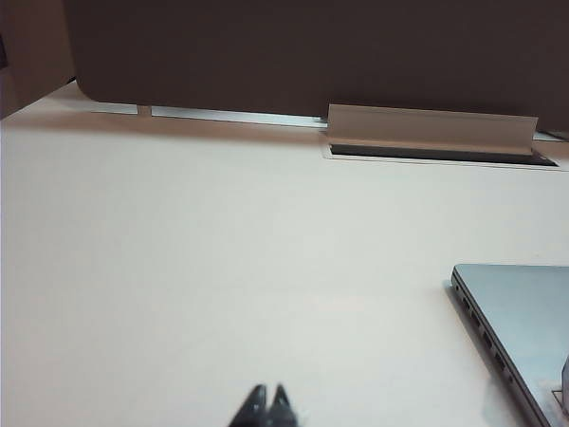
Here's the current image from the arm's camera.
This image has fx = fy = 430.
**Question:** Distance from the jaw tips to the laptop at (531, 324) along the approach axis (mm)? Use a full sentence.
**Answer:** The laptop at (531, 324) lies ahead of the gripper tips, along the gripper axis, by 189 millimeters.

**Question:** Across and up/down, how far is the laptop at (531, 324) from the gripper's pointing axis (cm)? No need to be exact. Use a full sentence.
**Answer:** The alignment correction needed for the laptop at (531, 324) in the end effector's frame is 17 centimeters right and 14 centimeters down.

